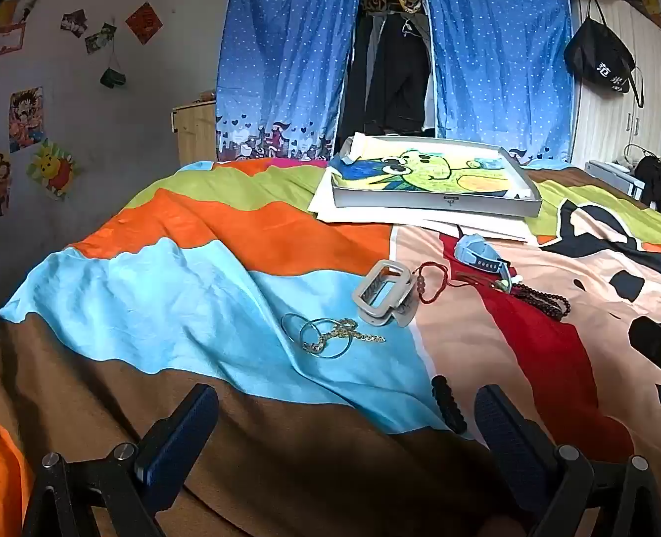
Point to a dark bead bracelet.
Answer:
(542, 300)

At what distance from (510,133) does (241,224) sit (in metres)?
1.19

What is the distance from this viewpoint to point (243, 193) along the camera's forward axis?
0.55m

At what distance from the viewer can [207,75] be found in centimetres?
220.1

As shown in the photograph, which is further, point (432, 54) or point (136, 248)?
point (432, 54)

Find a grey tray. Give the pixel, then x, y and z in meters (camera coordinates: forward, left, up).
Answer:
[436, 203], at (0.442, -0.162, 0.102)

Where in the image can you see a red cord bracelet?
(434, 283)

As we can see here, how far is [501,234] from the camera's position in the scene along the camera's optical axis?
43.2 centimetres

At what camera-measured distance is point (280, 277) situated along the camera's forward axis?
1.059ft

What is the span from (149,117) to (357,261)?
2.49 meters

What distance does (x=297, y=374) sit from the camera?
0.702 ft

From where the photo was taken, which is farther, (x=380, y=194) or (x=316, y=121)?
(x=316, y=121)

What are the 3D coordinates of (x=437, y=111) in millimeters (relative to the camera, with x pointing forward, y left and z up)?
(1088, -432, 667)

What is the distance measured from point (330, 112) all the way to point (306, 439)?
1.27 metres

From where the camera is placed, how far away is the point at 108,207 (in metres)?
1.75

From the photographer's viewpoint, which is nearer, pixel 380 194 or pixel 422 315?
pixel 422 315

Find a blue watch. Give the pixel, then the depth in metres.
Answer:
(481, 255), 0.380 metres

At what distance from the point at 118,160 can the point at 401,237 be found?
2.26 meters

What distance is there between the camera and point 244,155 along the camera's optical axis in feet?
4.45

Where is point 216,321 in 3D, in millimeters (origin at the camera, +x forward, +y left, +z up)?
(224, 89, -40)

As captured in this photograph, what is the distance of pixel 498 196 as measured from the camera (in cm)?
40.5

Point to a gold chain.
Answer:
[325, 335]
